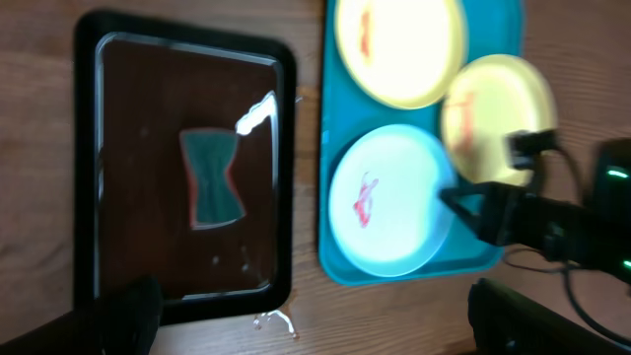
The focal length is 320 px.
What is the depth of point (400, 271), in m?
0.417
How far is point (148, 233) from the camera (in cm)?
30.7
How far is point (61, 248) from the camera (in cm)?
28.4
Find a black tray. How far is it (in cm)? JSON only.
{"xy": [102, 23], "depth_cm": 27.6}
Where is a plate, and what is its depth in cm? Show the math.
Position in the image: (390, 217)
Endpoints: (392, 124), (392, 276)
Apparent size = 276 - 124 = 152 px
Real size ≈ 19.4 cm
Depth = focal length * real size / apparent size = 320 * 19.4 / 152 = 40.8 cm
